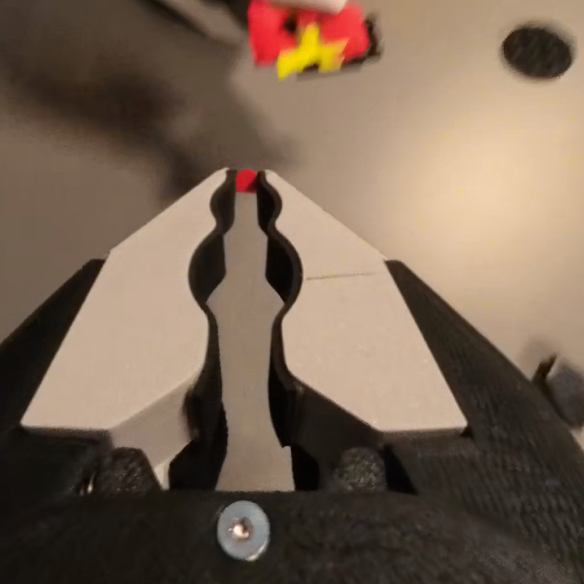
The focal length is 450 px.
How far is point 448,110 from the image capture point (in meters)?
0.21

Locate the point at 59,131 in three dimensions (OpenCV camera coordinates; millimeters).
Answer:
(-111, -77, 197)

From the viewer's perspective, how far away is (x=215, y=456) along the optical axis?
6.90 inches

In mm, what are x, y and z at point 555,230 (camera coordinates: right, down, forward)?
(108, -28, 199)

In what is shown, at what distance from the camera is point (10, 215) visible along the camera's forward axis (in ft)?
0.61

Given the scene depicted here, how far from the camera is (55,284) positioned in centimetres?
18.3

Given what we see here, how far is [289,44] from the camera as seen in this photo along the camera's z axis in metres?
0.14

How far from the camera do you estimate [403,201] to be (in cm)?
19.8

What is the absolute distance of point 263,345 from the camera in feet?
0.60

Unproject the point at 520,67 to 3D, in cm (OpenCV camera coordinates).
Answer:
(10.8, -10.8, 21.2)

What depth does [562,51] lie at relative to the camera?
0.21m

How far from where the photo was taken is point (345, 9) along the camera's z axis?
141mm
